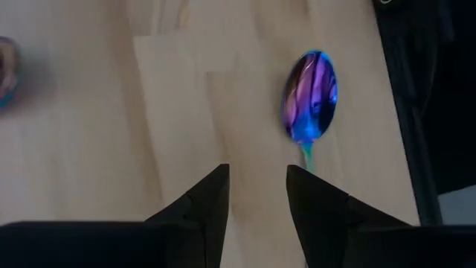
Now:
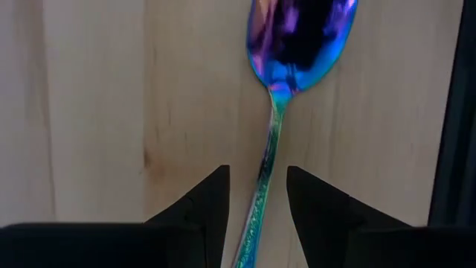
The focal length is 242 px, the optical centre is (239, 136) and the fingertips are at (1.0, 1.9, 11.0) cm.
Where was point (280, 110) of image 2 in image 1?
[308, 151]
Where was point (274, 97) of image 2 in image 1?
[302, 146]
